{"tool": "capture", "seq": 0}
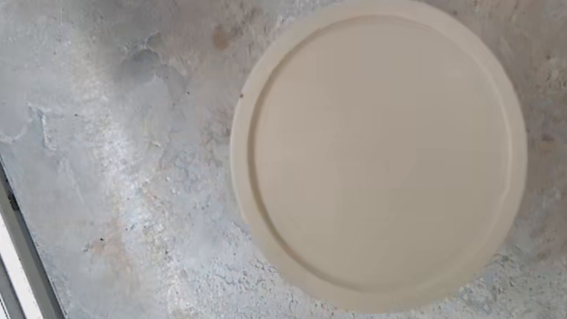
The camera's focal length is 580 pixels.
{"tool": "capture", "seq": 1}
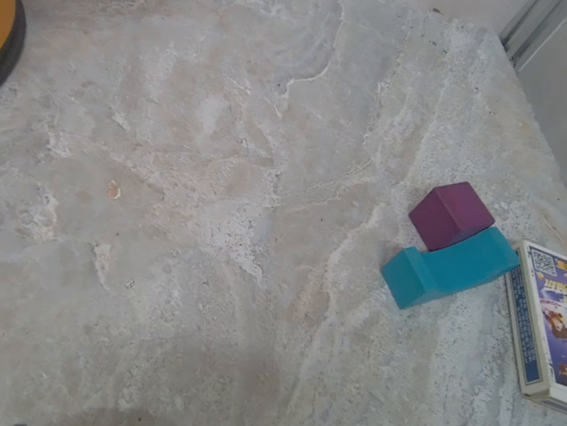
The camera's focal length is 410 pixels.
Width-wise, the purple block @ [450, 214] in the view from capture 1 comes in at 43 mm.
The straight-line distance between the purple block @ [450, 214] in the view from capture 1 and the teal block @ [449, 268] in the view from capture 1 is 31 mm.
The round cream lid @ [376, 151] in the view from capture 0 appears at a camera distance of 161 mm.
